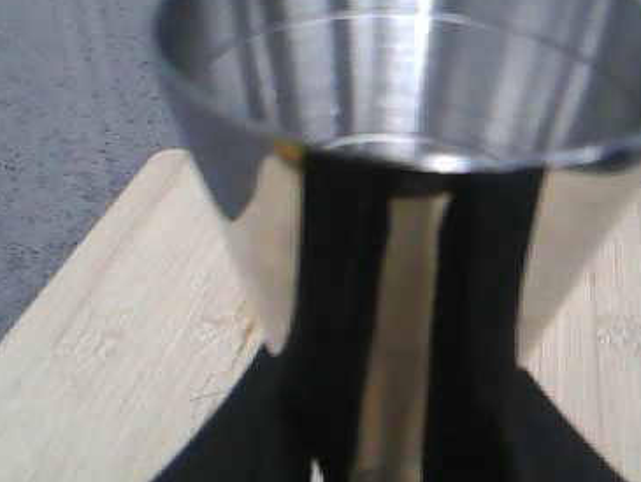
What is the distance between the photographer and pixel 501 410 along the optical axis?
9.0 centimetres

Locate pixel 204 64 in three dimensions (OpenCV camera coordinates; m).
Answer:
(-0.011, -0.017, 0.083)

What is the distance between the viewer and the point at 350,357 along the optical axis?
76mm

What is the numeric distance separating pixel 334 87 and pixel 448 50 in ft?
0.045

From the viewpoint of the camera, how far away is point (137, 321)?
0.280m

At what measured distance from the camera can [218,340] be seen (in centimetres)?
27.1

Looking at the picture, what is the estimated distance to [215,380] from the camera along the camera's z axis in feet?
0.845

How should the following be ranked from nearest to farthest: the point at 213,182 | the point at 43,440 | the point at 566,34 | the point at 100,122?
1. the point at 213,182
2. the point at 566,34
3. the point at 43,440
4. the point at 100,122

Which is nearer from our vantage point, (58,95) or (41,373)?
(41,373)

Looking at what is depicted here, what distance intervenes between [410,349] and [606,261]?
23.3cm

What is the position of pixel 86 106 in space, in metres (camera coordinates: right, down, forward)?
(-0.117, -0.068, 0.443)

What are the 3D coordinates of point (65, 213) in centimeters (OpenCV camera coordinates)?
(-10.3, -1.2, 36.4)

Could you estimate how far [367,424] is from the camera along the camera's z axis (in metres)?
0.084

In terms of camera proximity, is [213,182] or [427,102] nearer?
[213,182]

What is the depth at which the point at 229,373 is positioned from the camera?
260mm

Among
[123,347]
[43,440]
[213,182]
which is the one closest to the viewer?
[213,182]

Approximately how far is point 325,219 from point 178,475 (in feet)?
0.105

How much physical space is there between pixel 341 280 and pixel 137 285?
0.774 ft

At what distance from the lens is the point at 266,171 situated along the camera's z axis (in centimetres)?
6.1

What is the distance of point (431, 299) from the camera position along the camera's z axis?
0.220 ft

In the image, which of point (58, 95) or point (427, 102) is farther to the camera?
point (58, 95)

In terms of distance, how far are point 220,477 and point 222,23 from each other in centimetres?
4.3
